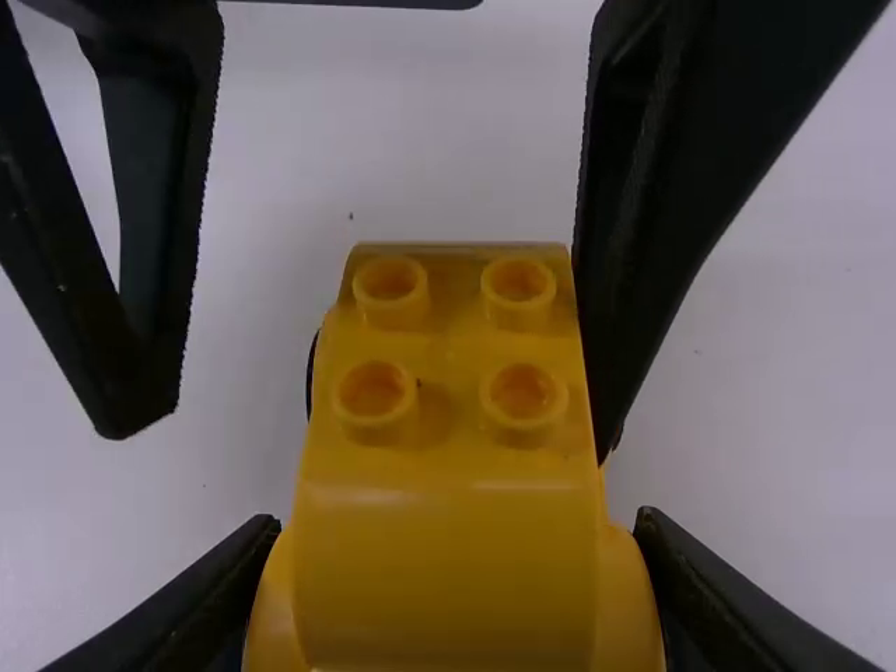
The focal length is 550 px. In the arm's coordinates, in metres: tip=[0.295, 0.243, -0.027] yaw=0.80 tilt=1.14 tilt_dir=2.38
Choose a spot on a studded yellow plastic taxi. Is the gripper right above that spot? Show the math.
Studded yellow plastic taxi: pixel (448, 560)
Going straight down, the gripper lands at: (453, 543)
Error right in the picture ≈ 0.000 m
Error up in the picture ≈ -0.014 m
Picture right, in the arm's axes = (cos(yaw), sin(yaw)) = (cos(0.80), sin(0.80)) = (0.697, 0.717)
Picture up, in the arm's axes = (-sin(yaw), cos(yaw)) = (-0.717, 0.697)
Move = error right * picture right + error up * picture up = 0.000 * (0.697, 0.717) + (-0.014) * (-0.717, 0.697) = (0.010, -0.010) m
Goal = tip + move = (0.295, 0.243) + (0.010, -0.010) = (0.305, 0.233) m
Length of the move = sqrt(0.010^2 + (-0.010)^2) = 0.014 m
Lined up (within 0.02 m)? 0.014 < 0.02, so yes
